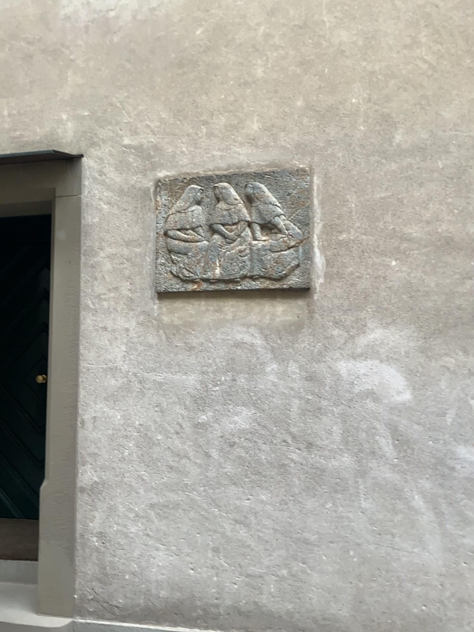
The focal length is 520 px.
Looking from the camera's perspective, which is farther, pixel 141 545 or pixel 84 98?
pixel 84 98

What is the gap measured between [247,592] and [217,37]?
2.73 m

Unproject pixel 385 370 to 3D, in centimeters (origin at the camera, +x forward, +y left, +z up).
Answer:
(239, -68, -28)

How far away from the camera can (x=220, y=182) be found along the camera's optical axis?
260 cm

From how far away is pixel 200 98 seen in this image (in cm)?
269

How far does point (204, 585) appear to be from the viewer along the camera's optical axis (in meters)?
2.47

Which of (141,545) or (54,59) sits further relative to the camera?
(54,59)

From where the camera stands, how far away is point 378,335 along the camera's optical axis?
241 centimetres

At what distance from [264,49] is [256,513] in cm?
227

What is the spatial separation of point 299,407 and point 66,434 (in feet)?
3.87

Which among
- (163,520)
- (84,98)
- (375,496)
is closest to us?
(375,496)

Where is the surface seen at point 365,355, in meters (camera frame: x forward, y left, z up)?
(2.41, -0.60, -0.21)

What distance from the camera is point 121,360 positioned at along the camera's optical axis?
265cm

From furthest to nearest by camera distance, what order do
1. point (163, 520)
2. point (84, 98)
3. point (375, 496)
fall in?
point (84, 98) > point (163, 520) > point (375, 496)

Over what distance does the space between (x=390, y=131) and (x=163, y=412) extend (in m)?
1.74

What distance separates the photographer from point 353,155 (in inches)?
98.8

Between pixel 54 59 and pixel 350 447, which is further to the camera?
pixel 54 59

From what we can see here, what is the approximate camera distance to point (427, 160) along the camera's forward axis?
2.44 m

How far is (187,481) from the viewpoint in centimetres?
253

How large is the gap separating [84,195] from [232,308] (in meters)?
1.01

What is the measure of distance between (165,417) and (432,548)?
1338 millimetres

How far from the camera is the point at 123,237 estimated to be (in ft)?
8.87

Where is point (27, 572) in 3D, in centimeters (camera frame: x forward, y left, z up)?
(301, 120, -152)
